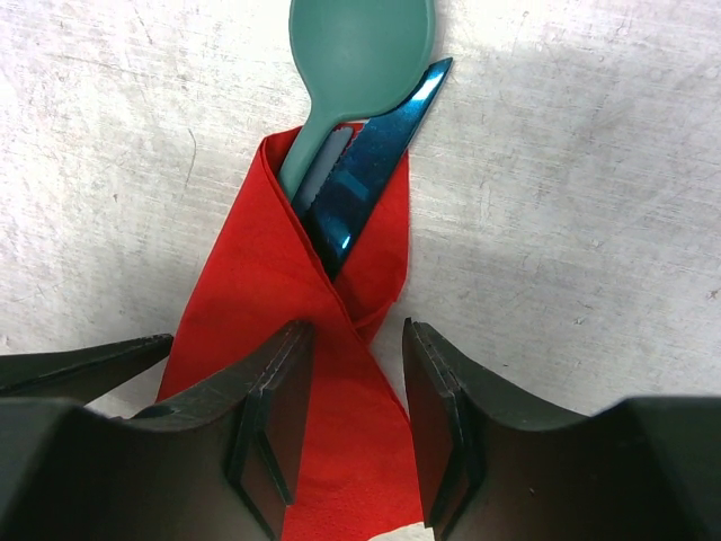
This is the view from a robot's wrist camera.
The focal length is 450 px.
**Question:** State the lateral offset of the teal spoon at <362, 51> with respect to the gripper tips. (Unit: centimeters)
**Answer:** 0.4 cm to the right

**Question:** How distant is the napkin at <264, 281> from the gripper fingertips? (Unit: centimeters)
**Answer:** 3.2 cm

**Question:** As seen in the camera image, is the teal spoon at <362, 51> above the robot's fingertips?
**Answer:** yes

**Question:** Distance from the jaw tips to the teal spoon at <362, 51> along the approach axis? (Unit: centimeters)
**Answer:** 4.0 cm

